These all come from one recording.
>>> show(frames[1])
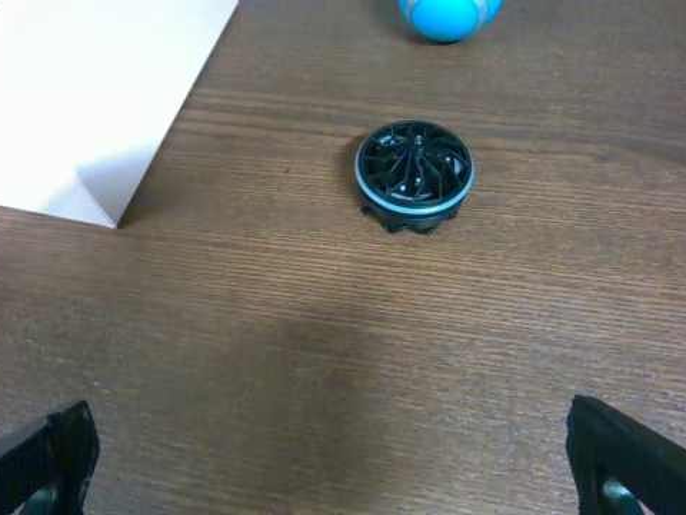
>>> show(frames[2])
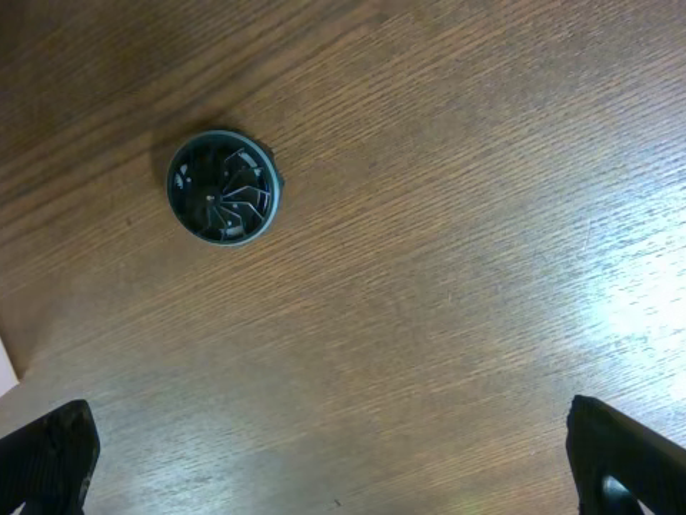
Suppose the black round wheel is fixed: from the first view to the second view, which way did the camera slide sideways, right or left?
Right
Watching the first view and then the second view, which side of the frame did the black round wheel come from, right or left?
Right
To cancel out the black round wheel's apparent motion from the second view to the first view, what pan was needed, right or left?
Right
